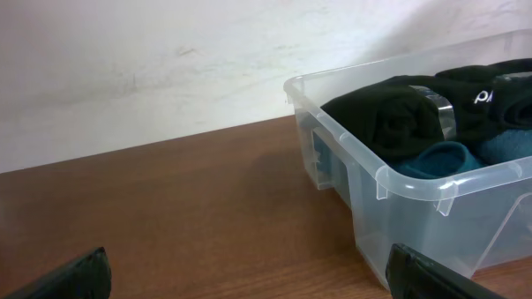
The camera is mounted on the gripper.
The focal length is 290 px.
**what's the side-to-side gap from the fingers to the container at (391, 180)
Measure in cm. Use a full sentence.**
Lining my fingers up with the container at (391, 180) takes a sideways move of 9.2 centimetres to the right.

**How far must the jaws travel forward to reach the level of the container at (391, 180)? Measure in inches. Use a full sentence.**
Depth-wise, along the approach, the container at (391, 180) lies in front of the fingers by 3.6 inches.

